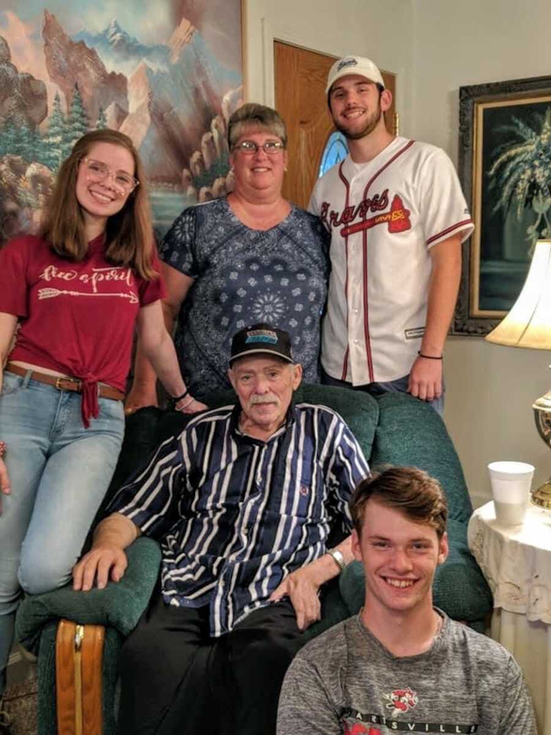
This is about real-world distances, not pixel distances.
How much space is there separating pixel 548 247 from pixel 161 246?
1167 millimetres

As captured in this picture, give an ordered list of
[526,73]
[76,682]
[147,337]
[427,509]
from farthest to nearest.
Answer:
[526,73] → [147,337] → [76,682] → [427,509]

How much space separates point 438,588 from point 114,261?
3.75ft

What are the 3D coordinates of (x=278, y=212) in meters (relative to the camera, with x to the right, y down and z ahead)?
(0.01, -0.49, 2.59)

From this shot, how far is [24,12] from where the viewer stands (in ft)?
7.68

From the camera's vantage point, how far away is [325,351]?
2713mm

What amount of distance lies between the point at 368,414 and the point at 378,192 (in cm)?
70

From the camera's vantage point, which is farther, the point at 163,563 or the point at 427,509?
the point at 163,563

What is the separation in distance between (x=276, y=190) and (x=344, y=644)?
1.49 meters

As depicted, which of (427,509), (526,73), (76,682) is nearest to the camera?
(427,509)

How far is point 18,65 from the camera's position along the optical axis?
7.62 ft

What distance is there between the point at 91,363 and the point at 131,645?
2.33 ft

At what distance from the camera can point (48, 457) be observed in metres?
2.05

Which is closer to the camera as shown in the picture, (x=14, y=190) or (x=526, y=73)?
(x=14, y=190)

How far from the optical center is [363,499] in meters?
1.54

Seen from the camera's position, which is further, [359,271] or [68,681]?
[359,271]

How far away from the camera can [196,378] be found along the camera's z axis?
8.51ft

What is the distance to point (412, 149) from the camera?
102 inches

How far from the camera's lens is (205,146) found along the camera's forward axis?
9.68 feet

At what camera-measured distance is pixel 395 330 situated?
8.50 feet

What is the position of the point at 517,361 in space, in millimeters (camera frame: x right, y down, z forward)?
(1153, -31, 3930)

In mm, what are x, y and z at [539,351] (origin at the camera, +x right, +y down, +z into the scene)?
(1217, -72, 3811)

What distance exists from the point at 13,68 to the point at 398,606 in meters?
1.79
